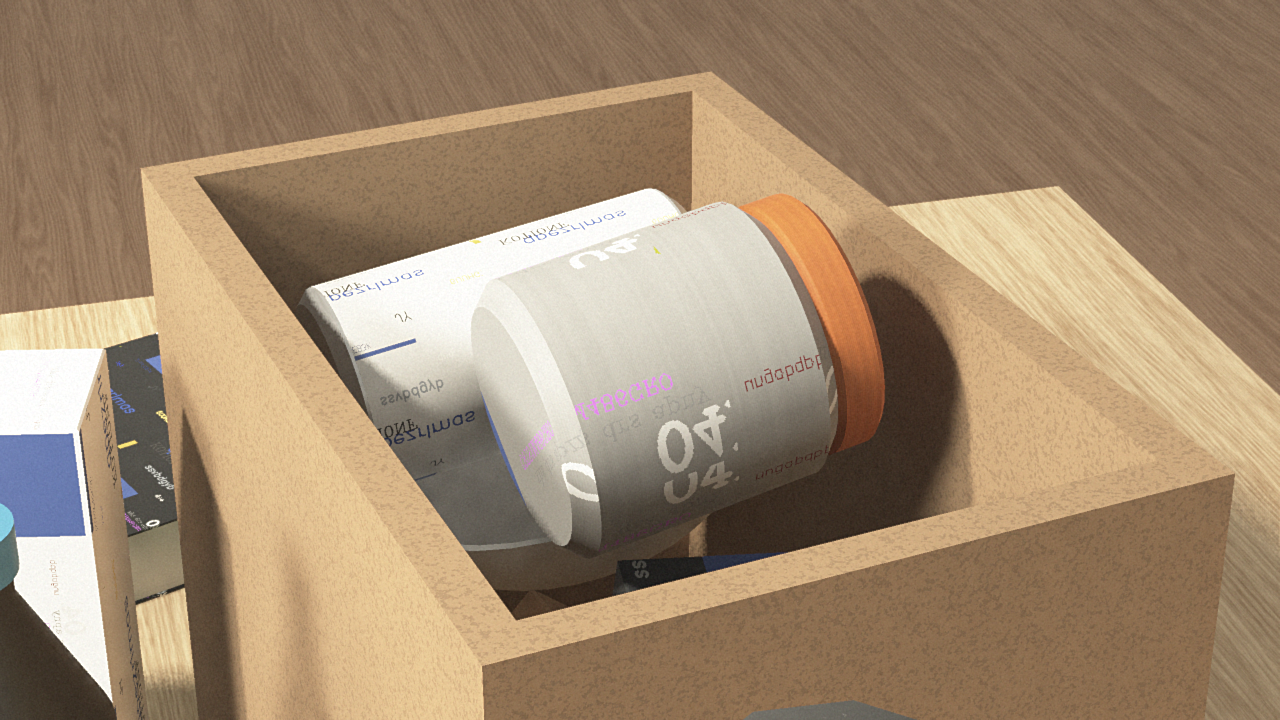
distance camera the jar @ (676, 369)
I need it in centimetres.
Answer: Relative to the camera, the jar @ (676, 369) sits at a depth of 66.6 centimeters.
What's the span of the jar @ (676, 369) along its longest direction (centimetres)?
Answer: At its longest, the jar @ (676, 369) measures roughly 11.5 centimeters.
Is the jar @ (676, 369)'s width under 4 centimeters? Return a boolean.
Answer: false
